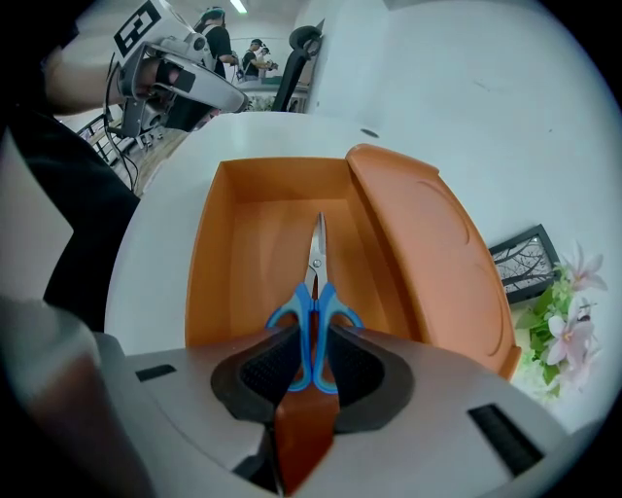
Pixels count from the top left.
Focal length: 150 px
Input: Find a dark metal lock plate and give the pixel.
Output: I don't see any dark metal lock plate in this image.
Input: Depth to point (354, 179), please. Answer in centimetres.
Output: Around 15.6cm.
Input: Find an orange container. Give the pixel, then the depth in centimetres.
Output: (243, 243), 14.4cm
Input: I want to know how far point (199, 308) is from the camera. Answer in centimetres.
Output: Close to 7.3cm.
